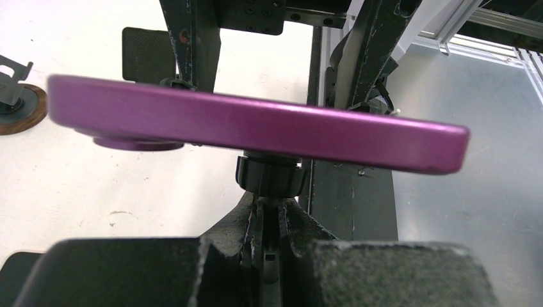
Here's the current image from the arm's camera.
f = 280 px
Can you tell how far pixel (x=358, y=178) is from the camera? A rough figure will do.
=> 0.43 m
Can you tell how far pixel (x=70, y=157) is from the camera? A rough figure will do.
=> 0.38 m
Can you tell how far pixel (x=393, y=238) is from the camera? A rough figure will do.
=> 0.39 m
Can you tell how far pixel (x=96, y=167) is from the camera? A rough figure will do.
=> 0.38 m
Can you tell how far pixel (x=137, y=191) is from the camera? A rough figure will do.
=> 0.37 m
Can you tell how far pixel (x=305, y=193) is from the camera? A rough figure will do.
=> 0.41 m
